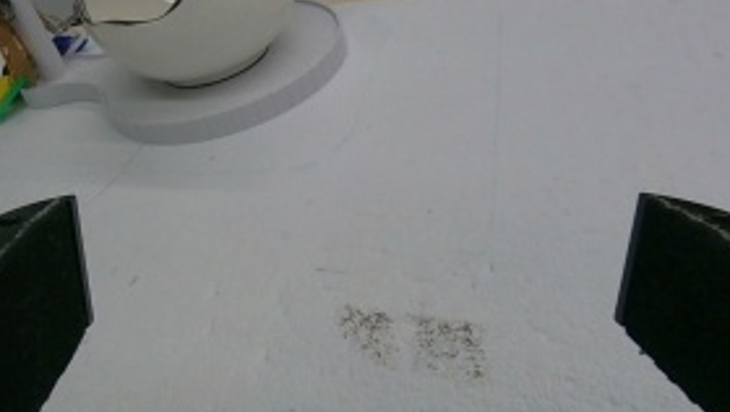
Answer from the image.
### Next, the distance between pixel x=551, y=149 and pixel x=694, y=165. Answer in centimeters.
5.3

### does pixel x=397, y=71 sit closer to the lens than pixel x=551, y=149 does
No.

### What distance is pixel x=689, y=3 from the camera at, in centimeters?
33.6

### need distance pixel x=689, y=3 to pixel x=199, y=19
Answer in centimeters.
27.0

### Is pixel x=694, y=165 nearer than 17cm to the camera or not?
No.

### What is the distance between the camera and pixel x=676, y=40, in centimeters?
31.0

